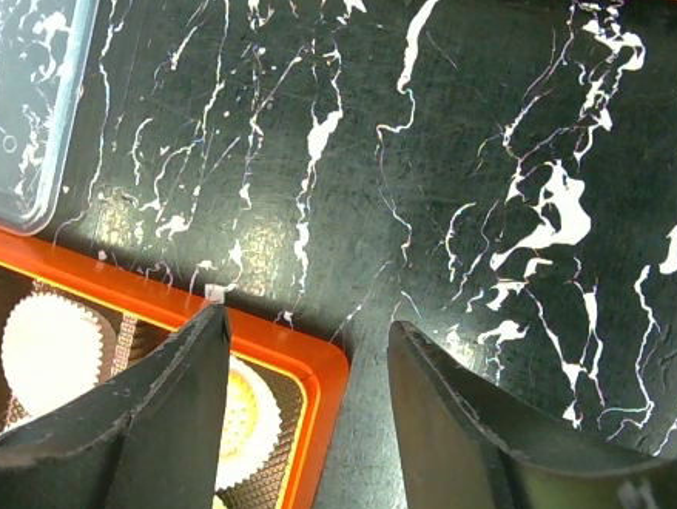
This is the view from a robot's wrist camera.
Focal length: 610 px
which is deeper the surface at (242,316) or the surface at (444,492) the surface at (242,316)
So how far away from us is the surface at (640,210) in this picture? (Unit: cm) 27.9 centimeters
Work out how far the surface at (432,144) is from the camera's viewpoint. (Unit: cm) 30.4 centimeters
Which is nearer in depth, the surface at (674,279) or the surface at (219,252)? the surface at (674,279)
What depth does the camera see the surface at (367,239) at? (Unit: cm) 31.5 centimeters
